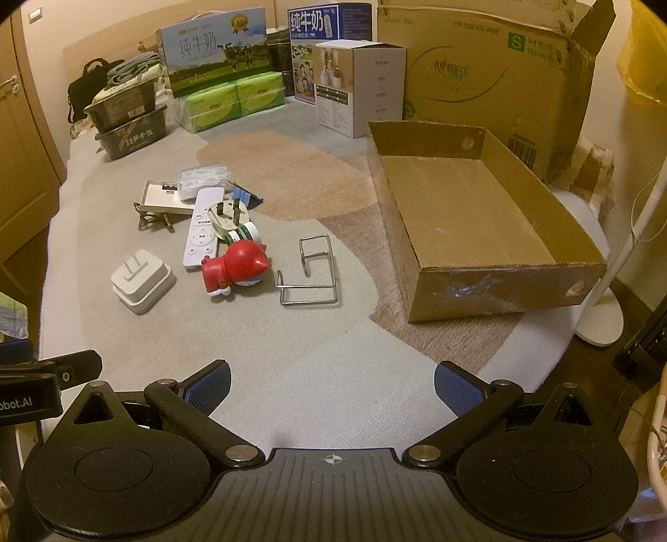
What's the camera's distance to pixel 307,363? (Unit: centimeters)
25.1
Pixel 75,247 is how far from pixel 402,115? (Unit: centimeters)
66.8
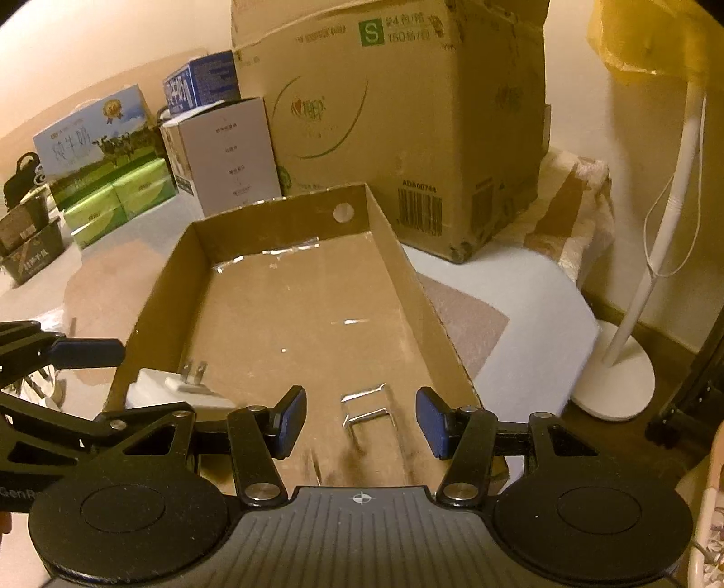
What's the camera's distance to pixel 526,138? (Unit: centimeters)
35.5
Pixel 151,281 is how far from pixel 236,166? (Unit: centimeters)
20.2
